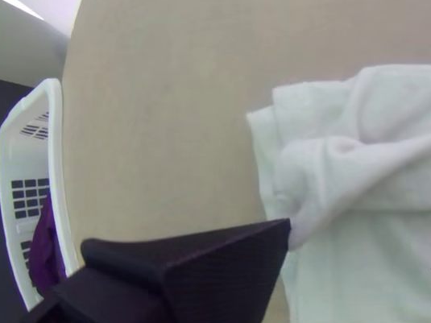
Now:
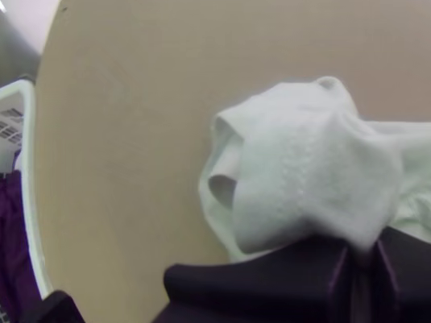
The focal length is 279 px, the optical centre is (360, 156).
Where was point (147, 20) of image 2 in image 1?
out of view
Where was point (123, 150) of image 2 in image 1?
[160, 148]
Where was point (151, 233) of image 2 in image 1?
hidden
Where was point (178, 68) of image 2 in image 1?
[234, 19]
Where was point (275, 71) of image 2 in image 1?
[391, 8]
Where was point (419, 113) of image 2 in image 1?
out of view
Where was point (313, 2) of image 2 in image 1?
out of view
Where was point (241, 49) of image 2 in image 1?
out of view
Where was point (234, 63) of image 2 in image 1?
[323, 1]
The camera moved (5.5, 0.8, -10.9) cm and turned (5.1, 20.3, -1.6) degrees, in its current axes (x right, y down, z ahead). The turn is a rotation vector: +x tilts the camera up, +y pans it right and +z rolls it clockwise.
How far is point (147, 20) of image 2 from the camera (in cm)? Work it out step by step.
Match in image 1: out of view, so can't triangulate
Estimated depth ≈ 22.7 cm
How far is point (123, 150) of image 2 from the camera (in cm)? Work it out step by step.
Match in image 1: (160, 148)
Lens distortion: too large to triangulate
Estimated depth ≈ 21.2 cm
